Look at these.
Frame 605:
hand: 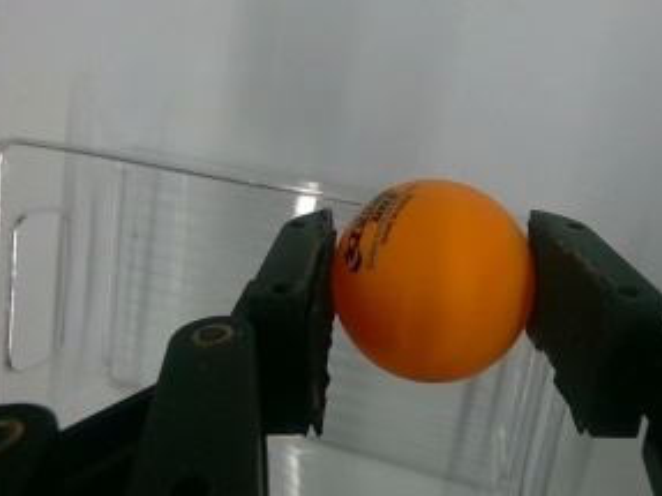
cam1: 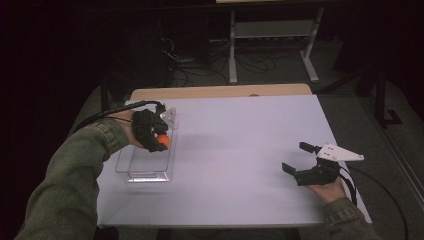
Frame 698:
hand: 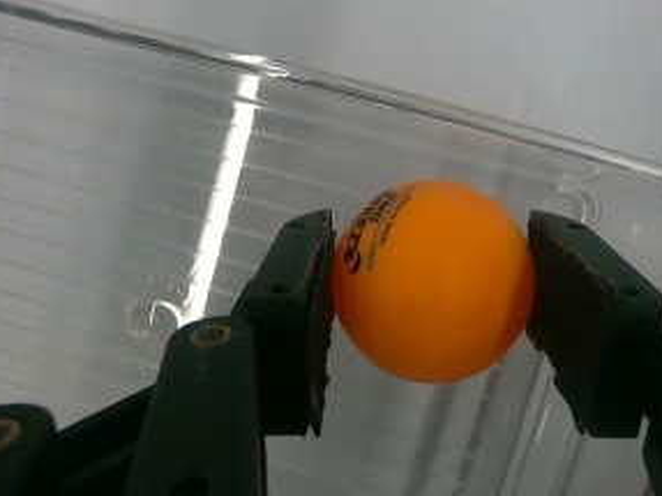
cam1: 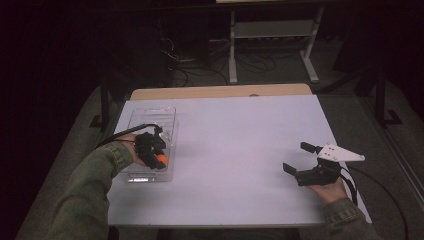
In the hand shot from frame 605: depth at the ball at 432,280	8 cm
